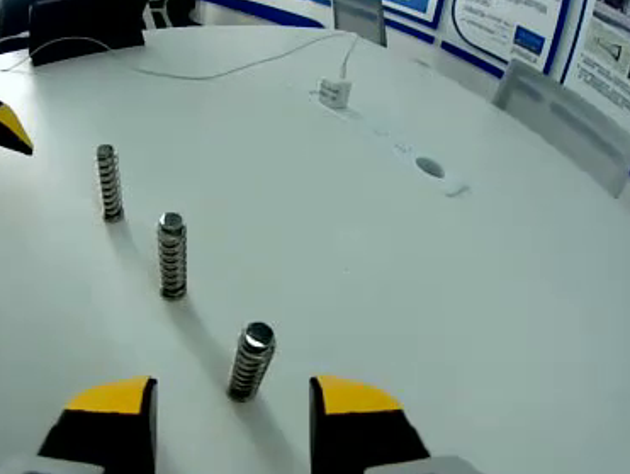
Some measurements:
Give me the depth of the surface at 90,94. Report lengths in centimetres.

36.9 centimetres

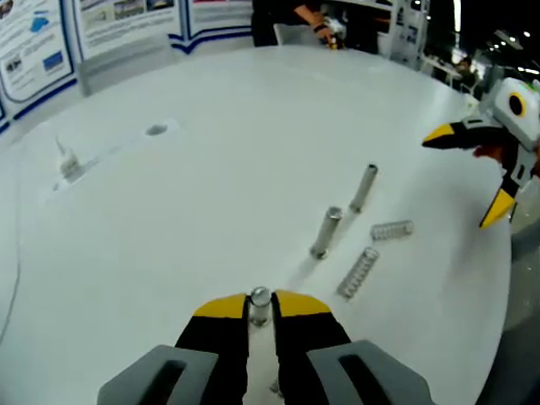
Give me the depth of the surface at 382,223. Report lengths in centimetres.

20.8 centimetres

